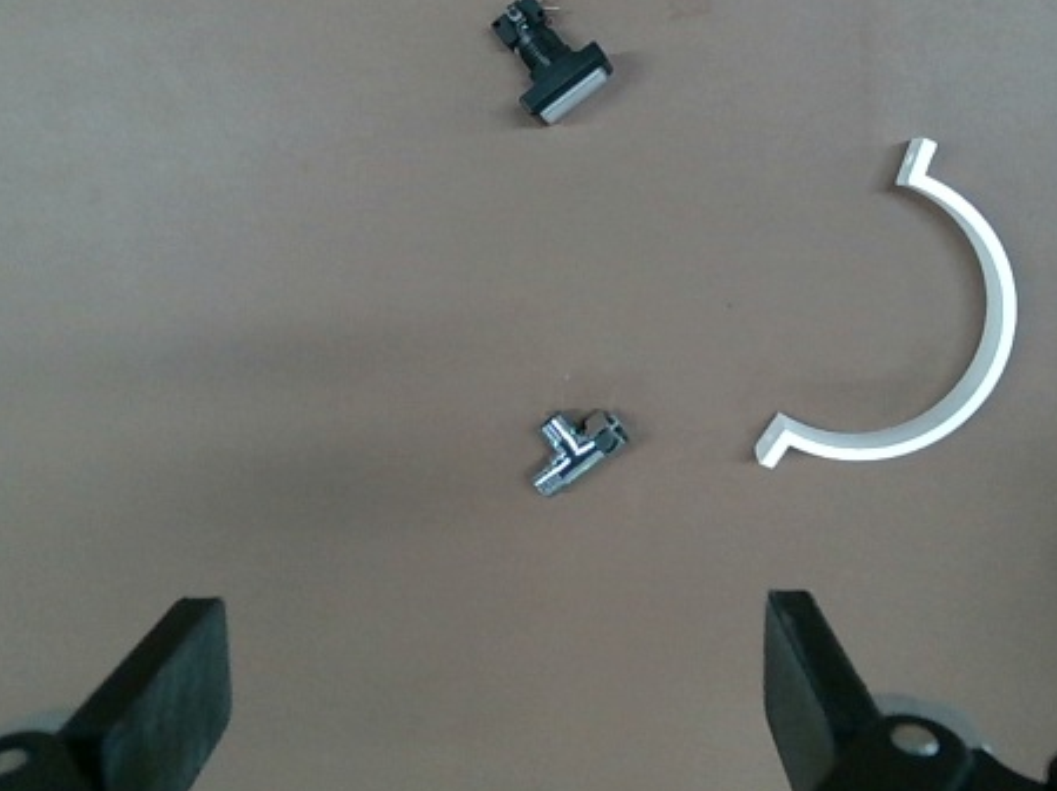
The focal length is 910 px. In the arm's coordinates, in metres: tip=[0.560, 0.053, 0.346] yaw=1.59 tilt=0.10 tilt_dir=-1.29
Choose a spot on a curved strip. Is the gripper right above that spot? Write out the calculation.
Curved strip: at (931, 426)
Where the gripper would land: (604, 308)
Error right in the image ≈ 0.177 m
Error up in the image ≈ -0.063 m
Image right, in the arm's axes = (cos(yaw), sin(yaw)) = (cos(1.59), sin(1.59)) = (-0.019, 1.000)
Image up, in the arm's axes = (-sin(yaw), cos(yaw)) = (-1.000, -0.019)
Move = error right · image right + error up · image up = 0.177 · (-0.019, 1.000) + (-0.063) · (-1.000, -0.019) = (0.060, 0.178) m
New position = tip + move = (0.560, 0.053) + (0.060, 0.178) = (0.620, 0.231) m
Distance to move = √(0.060² + 0.178²) = 0.188 m
Lined up (within 0.02 m)? 0.188 ≥ 0.02, so no
